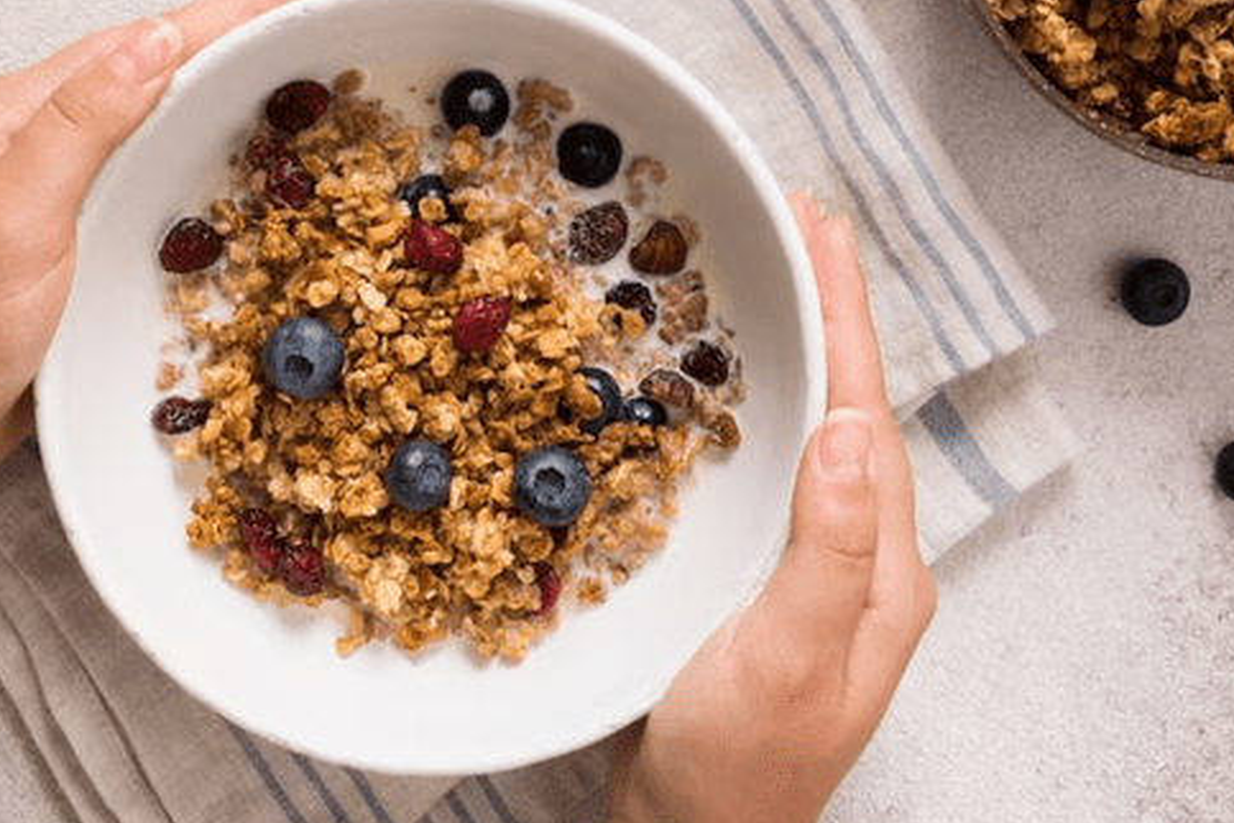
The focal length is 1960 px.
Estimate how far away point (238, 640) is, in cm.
41.0
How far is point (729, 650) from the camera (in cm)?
39.4
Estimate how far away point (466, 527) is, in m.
0.40
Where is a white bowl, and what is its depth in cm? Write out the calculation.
Position in the image: (297, 647)
Opposite edges: (282, 739), (573, 11)
Apparent size = √((573 − 282)² + (739 − 11)²) = 784 px
Physical size ≈ 16.2 cm
Distance from the camera = focal length × physical size / apparent size = 1960 × 16.2 / 784 = 40.5 cm
